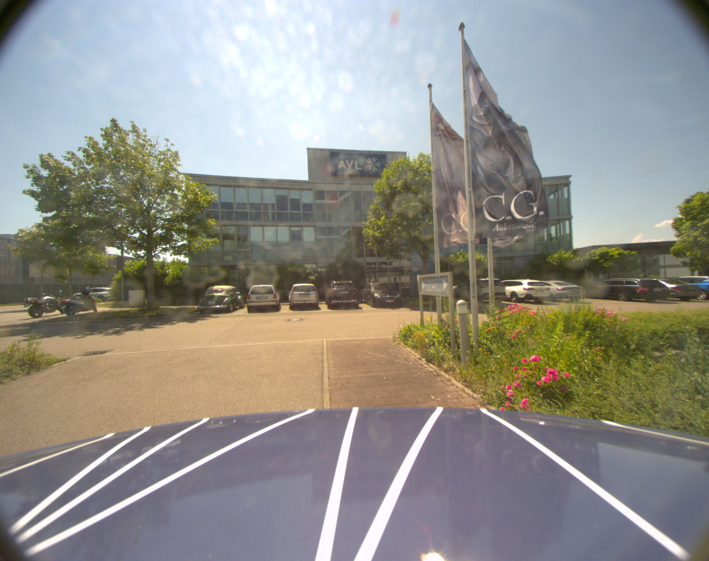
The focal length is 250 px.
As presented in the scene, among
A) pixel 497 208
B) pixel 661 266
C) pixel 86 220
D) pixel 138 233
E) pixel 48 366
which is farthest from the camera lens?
pixel 661 266

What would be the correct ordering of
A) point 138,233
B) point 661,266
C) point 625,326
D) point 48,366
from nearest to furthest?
point 48,366, point 625,326, point 138,233, point 661,266

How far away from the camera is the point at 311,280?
1928 cm

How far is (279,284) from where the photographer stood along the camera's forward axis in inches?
768

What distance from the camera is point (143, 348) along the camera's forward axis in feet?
22.4

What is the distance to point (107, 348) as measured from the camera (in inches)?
271

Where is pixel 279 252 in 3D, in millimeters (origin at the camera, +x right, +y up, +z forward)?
(-7204, 2854, 23517)

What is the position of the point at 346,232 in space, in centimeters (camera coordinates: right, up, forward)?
(-91, 510, 2490)

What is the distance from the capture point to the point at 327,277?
21479 mm

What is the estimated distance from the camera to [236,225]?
22.4m

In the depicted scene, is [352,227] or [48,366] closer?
[48,366]

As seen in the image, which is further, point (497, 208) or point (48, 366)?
point (48, 366)

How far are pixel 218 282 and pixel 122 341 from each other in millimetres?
11130

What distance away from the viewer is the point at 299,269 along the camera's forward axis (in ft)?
65.5

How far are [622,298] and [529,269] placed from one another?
7.21m

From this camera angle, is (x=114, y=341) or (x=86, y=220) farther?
(x=86, y=220)

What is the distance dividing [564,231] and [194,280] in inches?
1374

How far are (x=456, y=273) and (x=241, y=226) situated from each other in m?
19.6

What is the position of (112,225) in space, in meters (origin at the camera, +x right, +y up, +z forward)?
(-11.48, 2.74, 11.75)

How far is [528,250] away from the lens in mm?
25977

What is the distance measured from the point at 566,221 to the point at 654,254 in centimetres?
2072

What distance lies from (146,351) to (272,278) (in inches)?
553

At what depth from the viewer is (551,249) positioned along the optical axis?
25.7 metres
